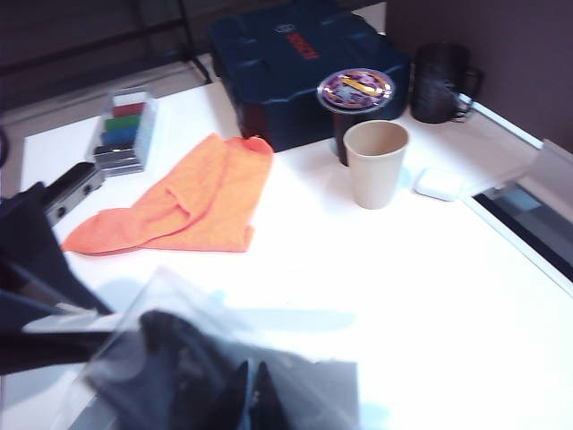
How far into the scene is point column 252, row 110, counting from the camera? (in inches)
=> 23
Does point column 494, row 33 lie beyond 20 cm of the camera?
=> yes
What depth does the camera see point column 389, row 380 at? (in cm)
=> 37
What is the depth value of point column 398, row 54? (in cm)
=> 64
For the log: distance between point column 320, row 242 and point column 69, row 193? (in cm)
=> 31
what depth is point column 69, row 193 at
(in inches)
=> 9
